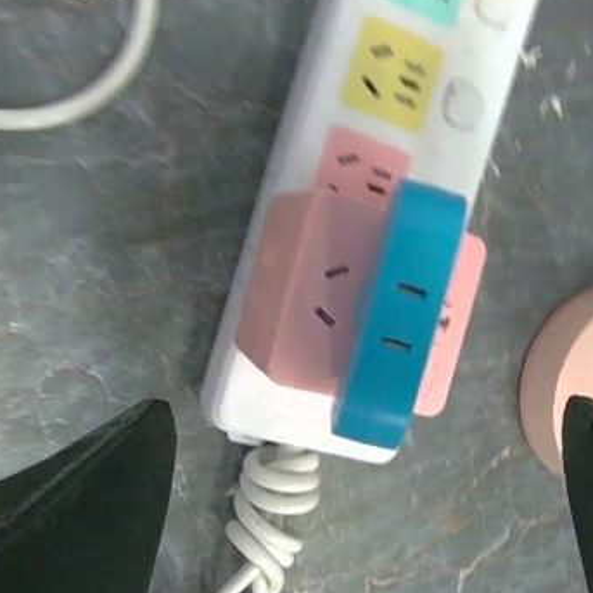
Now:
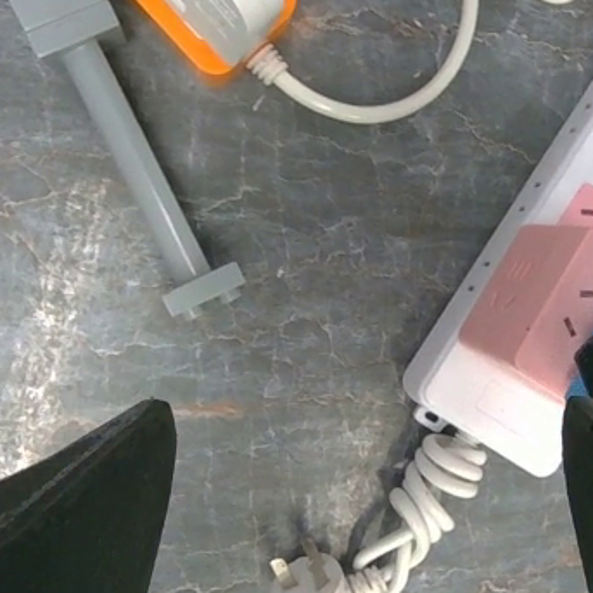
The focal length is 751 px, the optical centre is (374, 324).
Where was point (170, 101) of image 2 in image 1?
out of view
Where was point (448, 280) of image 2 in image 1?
[221, 276]
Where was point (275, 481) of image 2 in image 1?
hidden
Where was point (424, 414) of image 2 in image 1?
[232, 433]
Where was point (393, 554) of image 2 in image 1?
[249, 590]
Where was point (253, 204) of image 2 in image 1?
out of view
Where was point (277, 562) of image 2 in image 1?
out of view
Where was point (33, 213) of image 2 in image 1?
out of view
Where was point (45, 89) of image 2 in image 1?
out of view
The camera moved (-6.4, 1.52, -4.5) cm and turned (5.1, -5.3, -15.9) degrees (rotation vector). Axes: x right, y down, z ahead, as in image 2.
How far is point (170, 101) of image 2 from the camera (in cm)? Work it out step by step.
Same point in image 1: out of view, so can't triangulate
Depth by eye ~ 30.9 cm
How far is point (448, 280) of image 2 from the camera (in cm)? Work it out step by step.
Same point in image 1: (221, 276)
Lens distortion: small
Without the rotation = (221, 276) rotated by (-5.1, 5.3, 15.9) degrees = (301, 312)
Disparity in x = 301 - 448 = -147 px
Pixels from centre = 301 - 374 = -73 px
Depth = (focal length * move right - pixels from centre * move ahead) / disparity = (751 * (-6.4) - (-73) * (-4.5)) / (-147) = (-4806.4 - 328.5) / (-147) = -5134.9 / (-147) = 34.9 cm
